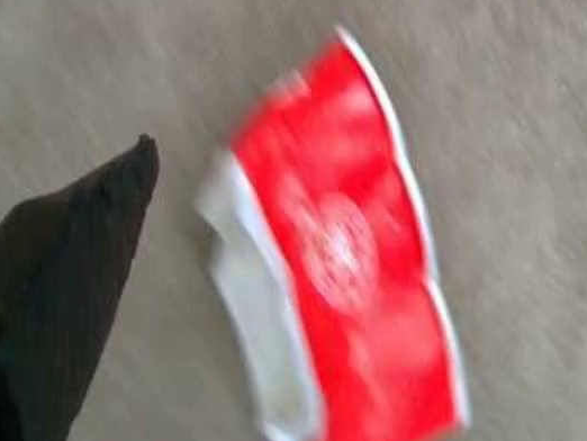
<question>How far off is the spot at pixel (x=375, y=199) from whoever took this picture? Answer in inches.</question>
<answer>9.1</answer>
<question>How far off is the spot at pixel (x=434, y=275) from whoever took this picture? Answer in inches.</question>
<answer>10.2</answer>
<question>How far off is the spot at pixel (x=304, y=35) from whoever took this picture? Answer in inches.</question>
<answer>9.9</answer>
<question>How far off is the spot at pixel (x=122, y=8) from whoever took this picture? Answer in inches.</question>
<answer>9.5</answer>
